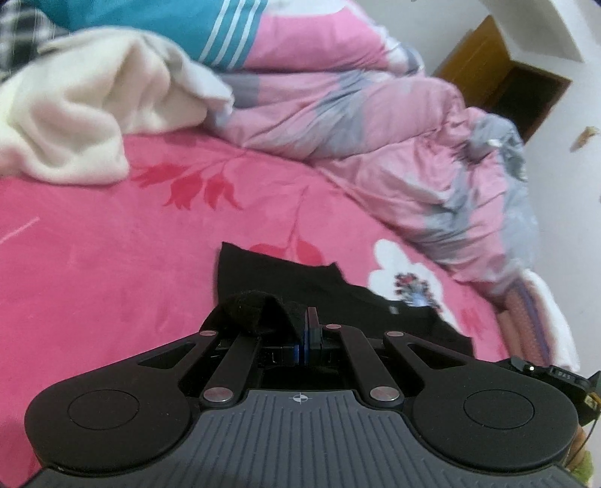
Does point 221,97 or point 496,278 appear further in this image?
point 496,278

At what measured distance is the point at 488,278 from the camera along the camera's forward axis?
0.59 metres

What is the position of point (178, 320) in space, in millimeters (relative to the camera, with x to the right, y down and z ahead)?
(-90, 54, 189)

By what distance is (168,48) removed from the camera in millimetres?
248

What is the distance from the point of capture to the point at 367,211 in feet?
1.70

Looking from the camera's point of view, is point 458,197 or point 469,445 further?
point 458,197

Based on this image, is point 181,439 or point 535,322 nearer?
point 181,439

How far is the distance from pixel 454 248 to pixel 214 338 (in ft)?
1.90

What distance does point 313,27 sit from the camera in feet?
1.29

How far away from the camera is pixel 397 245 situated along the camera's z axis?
50.5 cm

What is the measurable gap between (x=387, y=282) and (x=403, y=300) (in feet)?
0.12

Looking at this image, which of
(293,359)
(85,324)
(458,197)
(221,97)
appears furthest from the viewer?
(458,197)

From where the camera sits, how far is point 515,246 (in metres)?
0.59

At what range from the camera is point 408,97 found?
0.52 metres

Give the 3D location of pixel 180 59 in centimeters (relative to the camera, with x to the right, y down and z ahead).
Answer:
(-14.6, -22.7, 26.3)

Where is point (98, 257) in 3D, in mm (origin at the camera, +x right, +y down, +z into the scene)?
(-158, 8, 179)

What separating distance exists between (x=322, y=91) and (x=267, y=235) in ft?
1.01

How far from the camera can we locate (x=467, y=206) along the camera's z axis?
529mm

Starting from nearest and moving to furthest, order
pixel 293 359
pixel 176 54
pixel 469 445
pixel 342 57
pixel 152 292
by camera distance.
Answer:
1. pixel 469 445
2. pixel 293 359
3. pixel 152 292
4. pixel 176 54
5. pixel 342 57

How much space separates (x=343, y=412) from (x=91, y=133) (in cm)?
28.9

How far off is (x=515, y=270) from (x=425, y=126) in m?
0.44

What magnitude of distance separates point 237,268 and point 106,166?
16.8 cm

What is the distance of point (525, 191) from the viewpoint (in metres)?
0.68
